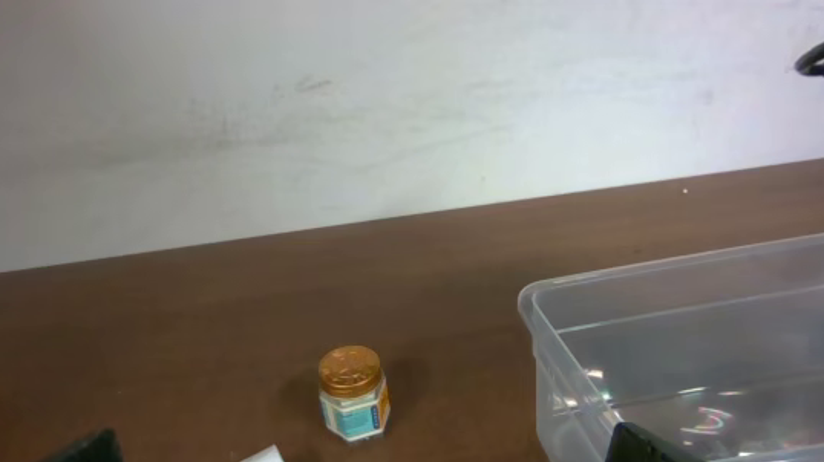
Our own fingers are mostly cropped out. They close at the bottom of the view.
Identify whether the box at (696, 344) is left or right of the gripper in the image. right
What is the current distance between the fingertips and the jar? 21.7 centimetres
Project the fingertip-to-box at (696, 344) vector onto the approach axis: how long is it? 17.7 centimetres
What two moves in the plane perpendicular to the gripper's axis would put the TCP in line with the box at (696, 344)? right: 19.7 centimetres and down: 9.4 centimetres
